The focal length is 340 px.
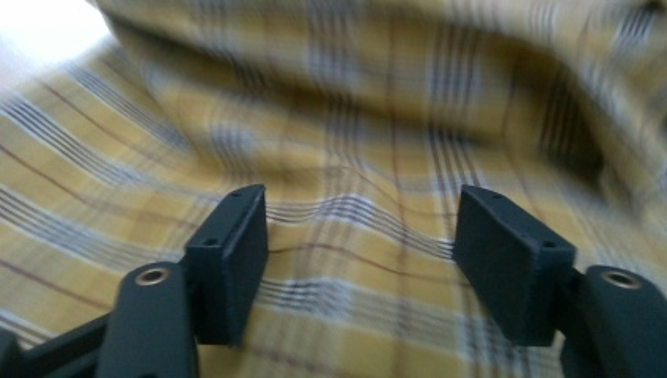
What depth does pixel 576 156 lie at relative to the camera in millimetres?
170

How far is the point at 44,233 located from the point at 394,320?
0.137 m

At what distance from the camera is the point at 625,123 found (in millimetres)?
153

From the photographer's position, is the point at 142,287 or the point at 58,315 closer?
the point at 142,287

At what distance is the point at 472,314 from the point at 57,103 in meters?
0.202

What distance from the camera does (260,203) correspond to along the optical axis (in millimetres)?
95

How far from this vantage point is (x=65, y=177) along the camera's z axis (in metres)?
0.147

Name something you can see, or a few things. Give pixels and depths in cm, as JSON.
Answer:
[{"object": "cloth", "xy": [346, 142], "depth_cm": 17.5}]

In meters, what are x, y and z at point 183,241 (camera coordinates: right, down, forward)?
(-0.055, 0.019, 0.125)

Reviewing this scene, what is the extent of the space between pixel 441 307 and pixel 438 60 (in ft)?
0.379

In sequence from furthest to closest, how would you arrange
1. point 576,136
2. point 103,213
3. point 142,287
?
point 576,136 > point 103,213 > point 142,287

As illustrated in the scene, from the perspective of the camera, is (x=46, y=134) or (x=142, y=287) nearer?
(x=142, y=287)

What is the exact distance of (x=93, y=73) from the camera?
17.9 cm

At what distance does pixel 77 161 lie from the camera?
15.1 centimetres

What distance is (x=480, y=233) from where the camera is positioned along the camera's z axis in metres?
0.090

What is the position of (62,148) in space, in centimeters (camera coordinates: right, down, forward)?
(-12.3, -1.8, 15.3)

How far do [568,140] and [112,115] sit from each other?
22.7 cm

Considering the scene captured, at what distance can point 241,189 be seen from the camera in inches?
4.00
